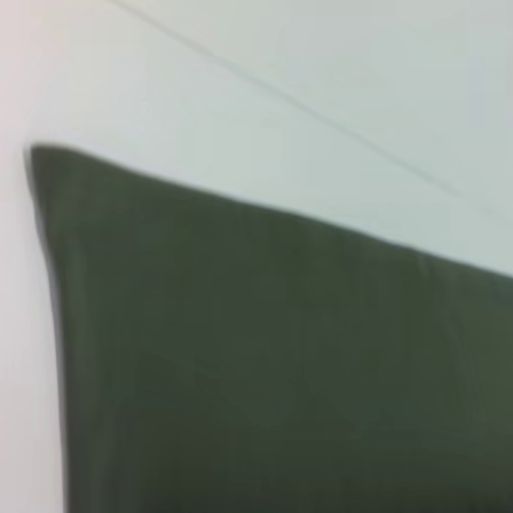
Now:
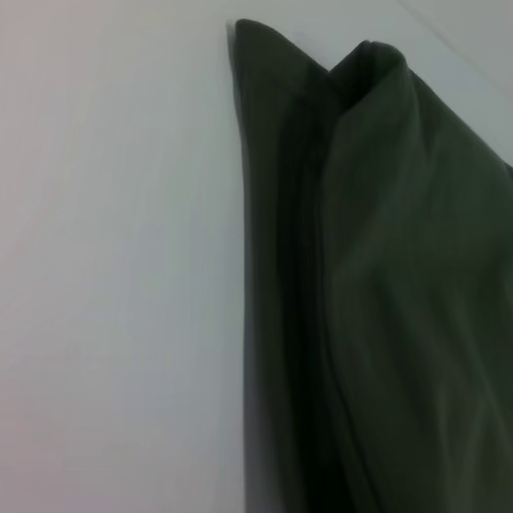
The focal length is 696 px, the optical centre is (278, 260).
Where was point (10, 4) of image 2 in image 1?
out of view
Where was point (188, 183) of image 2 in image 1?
out of view
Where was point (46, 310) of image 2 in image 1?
out of view
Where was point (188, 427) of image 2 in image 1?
out of view
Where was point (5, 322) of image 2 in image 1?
out of view
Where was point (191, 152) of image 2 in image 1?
out of view
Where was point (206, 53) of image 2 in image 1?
out of view
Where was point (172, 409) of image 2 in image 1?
out of view
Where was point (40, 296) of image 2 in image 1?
out of view
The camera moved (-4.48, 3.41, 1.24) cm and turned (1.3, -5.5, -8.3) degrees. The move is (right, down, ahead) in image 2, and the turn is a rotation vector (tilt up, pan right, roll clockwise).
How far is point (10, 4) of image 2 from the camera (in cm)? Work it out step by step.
Match in image 1: out of view, so can't triangulate
Depth by eye ~ 19.5 cm
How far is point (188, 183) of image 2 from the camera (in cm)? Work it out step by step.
Match in image 1: out of view, so can't triangulate
Depth by eye ~ 21.6 cm
